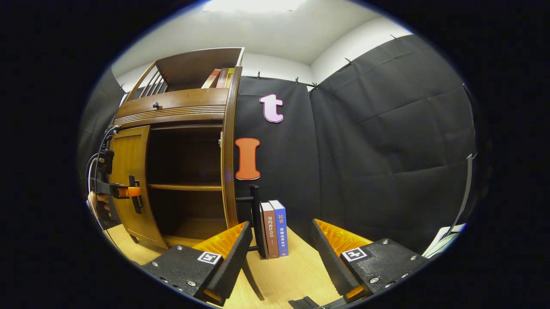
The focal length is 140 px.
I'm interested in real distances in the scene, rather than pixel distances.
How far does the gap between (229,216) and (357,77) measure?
1.075 meters

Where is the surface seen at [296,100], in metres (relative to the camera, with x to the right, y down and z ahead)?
(0.172, -0.567, 1.092)

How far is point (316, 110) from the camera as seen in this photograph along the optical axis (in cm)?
110.2

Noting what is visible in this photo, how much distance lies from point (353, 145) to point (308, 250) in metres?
0.698

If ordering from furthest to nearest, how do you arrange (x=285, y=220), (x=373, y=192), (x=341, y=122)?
1. (x=341, y=122)
2. (x=373, y=192)
3. (x=285, y=220)

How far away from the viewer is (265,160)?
932 mm

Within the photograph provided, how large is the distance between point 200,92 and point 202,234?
0.667m

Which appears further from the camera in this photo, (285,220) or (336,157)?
(336,157)

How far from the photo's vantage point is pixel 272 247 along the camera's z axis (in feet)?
1.410

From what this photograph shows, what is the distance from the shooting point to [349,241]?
8.0 cm

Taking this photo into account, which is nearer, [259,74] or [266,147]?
[266,147]

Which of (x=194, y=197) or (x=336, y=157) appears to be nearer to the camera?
(x=194, y=197)

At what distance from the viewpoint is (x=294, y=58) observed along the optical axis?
1.910 meters

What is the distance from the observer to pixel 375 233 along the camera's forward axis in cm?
48.5

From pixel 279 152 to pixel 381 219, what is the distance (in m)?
0.817

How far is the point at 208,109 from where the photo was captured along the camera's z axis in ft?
1.249

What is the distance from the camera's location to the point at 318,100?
3.607ft

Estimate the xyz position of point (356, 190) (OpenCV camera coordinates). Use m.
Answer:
(0.464, 0.217, 0.687)

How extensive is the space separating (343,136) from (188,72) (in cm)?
116.0

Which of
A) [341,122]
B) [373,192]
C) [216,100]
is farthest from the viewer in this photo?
[341,122]

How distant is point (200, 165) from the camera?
0.661m

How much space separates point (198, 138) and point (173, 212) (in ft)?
1.690

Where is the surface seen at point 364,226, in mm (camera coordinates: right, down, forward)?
(495, 444, 572)
